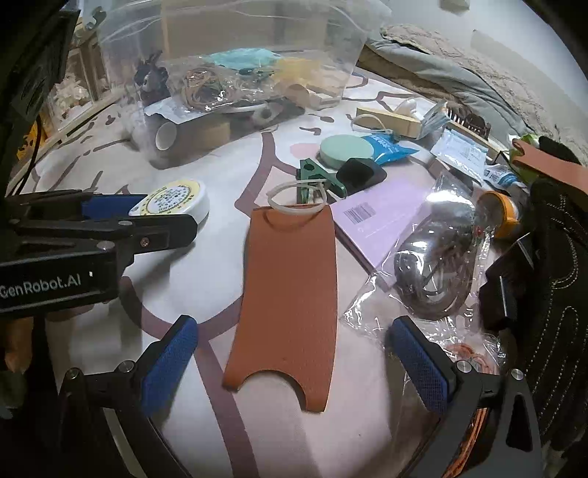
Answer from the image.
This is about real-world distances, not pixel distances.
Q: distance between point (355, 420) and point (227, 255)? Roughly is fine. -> Estimated: 11 cm.
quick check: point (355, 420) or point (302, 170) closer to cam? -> The nearer one is point (355, 420).
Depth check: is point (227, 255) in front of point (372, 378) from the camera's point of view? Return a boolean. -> False
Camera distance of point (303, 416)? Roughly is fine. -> Roughly 8 cm from the viewpoint.
